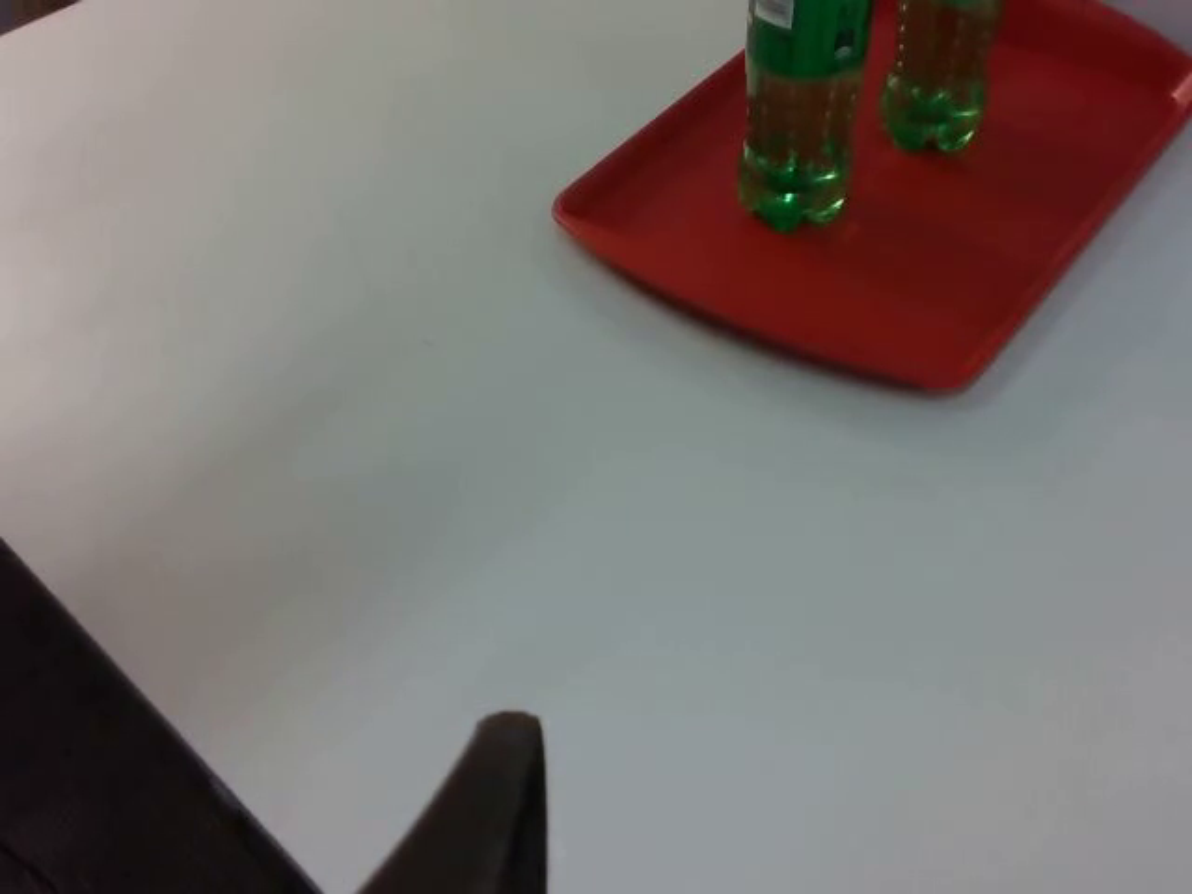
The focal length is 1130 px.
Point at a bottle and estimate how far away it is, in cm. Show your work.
Location: (805, 51)
Opposite edges: (750, 110), (852, 117)
Apparent span = sqrt((852 - 750)^2 + (117 - 110)^2) = 102 px
Physical span: about 5.2 cm
Distance from the camera = focal length * physical span / apparent span = 1130 * 5.2 / 102 = 57.6 cm
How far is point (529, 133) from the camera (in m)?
0.722
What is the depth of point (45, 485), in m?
0.544
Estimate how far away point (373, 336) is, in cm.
60.2
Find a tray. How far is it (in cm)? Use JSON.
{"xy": [907, 293], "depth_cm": 59.0}
